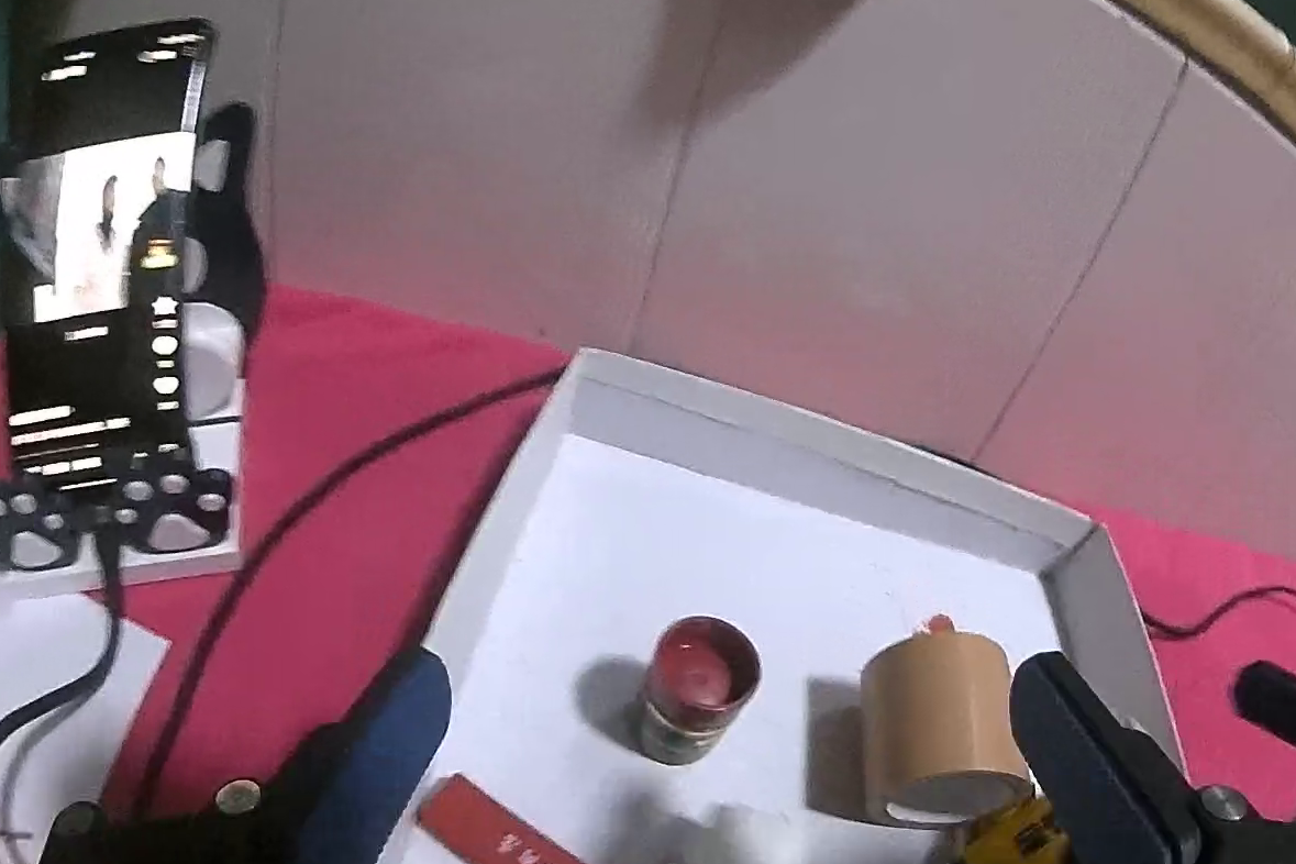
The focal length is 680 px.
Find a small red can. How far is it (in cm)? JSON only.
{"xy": [704, 675], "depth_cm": 17.2}
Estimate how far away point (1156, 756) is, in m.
0.07
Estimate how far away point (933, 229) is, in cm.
27.3
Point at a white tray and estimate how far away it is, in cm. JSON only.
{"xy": [655, 496], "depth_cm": 26.7}
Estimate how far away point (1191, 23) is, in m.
0.22
